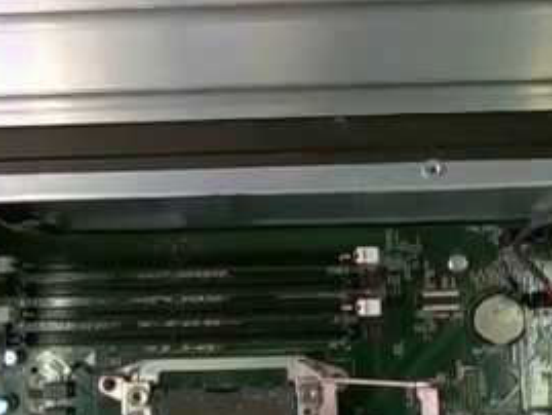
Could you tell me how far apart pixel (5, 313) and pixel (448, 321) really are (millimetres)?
~181 millimetres.
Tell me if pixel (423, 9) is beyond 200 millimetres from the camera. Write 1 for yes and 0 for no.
1
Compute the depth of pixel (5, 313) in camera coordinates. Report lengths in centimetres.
~31.8 centimetres.
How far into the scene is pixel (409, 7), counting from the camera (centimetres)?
~38.3 centimetres.
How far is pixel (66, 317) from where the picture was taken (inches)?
~13.2 inches.
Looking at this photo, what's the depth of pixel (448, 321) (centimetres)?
~34.0 centimetres.
